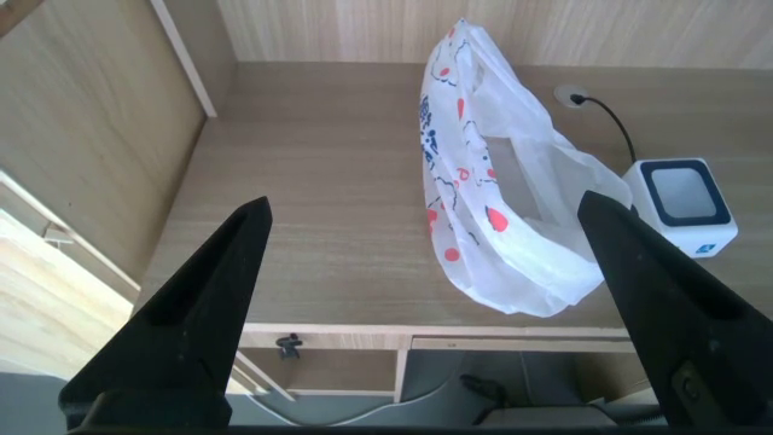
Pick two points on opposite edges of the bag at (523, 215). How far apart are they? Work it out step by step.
Actual span ≈ 26.0 cm
Edges: (420, 105), (591, 289)
Apparent span = √((591 − 420)² + (289 − 105)²) = 251 px
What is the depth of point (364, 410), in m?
0.941
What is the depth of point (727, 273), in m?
0.426
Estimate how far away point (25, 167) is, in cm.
31.1
